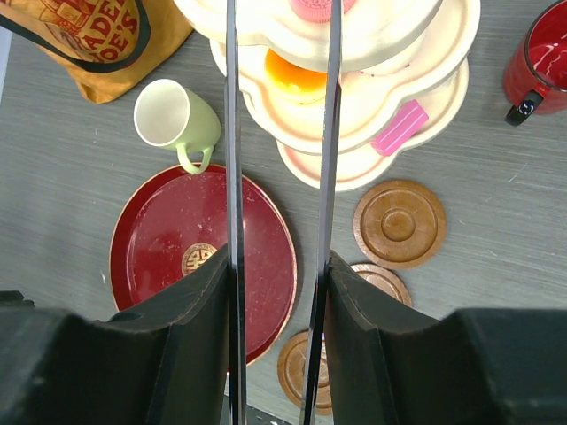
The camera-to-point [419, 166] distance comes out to 0.422 m.
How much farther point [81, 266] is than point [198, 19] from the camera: 0.366 m.
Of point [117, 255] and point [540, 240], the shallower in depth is point [540, 240].
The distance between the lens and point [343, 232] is 0.452 m.
